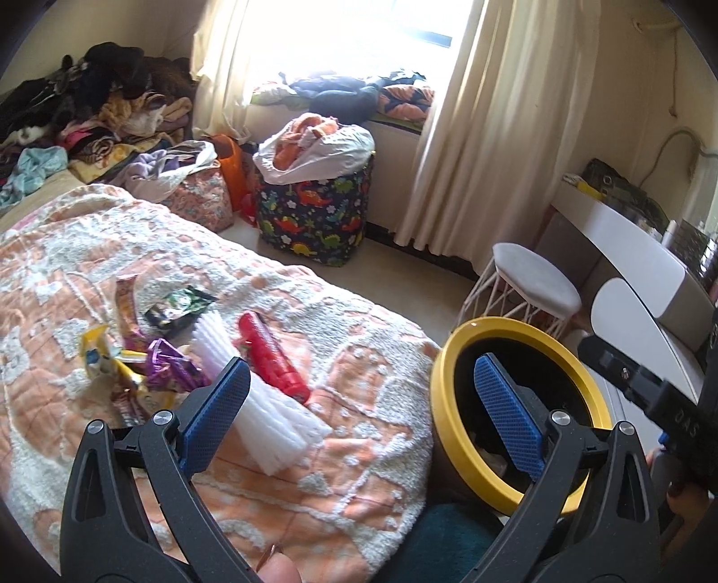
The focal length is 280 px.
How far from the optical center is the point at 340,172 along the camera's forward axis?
984 millimetres

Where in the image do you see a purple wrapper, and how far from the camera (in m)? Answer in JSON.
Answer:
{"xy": [170, 366], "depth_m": 0.148}

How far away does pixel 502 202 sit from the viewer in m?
1.117

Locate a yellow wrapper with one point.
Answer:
[96,358]

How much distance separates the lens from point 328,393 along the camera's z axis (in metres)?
0.221

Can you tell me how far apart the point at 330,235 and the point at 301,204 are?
0.184m

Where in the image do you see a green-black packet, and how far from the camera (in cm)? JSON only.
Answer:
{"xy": [179, 307], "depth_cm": 23.5}

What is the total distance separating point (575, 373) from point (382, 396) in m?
0.293

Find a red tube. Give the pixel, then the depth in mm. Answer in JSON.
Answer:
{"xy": [271, 356], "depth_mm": 209}

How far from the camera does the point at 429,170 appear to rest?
1103 millimetres

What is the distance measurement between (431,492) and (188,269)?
365 mm

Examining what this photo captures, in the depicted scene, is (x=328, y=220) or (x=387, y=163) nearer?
(x=328, y=220)

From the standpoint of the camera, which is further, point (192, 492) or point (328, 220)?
point (328, 220)

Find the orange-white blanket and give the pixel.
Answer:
(90, 268)

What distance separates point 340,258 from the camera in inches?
49.81

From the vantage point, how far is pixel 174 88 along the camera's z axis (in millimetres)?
1031

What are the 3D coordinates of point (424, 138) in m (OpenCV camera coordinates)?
(0.288, -0.647, 1.071)

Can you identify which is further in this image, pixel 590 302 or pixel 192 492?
pixel 590 302

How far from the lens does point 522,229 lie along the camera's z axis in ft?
3.746

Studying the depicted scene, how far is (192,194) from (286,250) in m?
0.527

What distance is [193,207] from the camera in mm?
1080

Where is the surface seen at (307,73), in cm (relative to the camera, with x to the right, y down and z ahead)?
(-33.0, -135.8, 136.6)

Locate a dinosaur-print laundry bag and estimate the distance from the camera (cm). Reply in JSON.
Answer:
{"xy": [313, 215], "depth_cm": 108.6}
